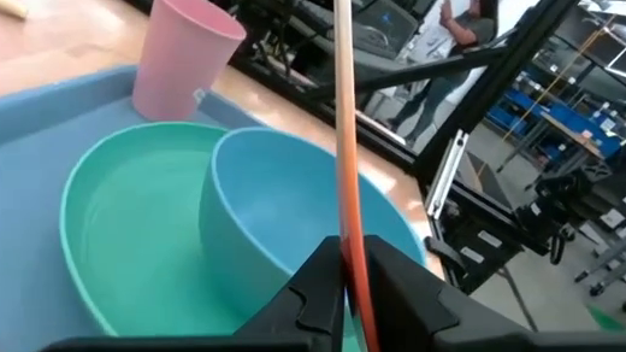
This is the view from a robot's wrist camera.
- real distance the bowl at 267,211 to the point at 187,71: 5.9 inches
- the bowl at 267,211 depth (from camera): 11.7 inches
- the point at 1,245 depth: 8.1 inches
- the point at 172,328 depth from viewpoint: 8.3 inches
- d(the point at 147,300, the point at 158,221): 2.5 inches
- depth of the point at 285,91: 24.5 inches
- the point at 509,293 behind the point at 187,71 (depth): 85.9 inches
